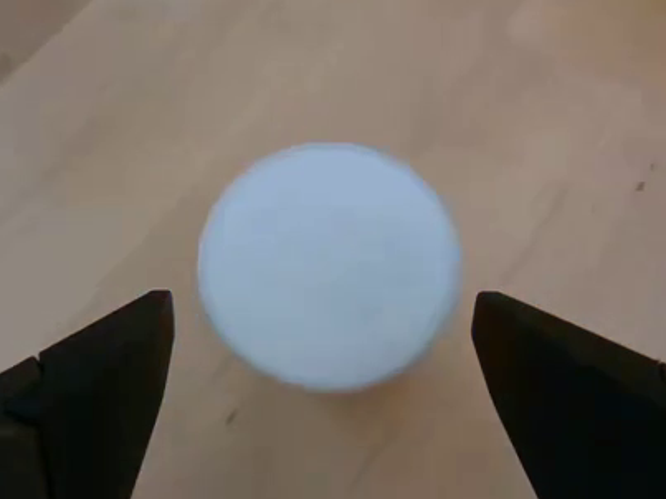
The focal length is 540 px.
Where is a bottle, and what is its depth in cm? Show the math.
Position in the image: (329, 263)
Edges: (227, 189), (431, 341)
Span in pixels = √((431 − 227)² + (341 − 189)²) = 254 px
True span ≈ 4.4 cm
Depth = focal length × true span / span in pixels = 540 × 4.4 / 254 = 9.4 cm
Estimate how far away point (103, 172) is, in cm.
18.3
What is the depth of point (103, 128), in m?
0.190
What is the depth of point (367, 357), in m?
0.087
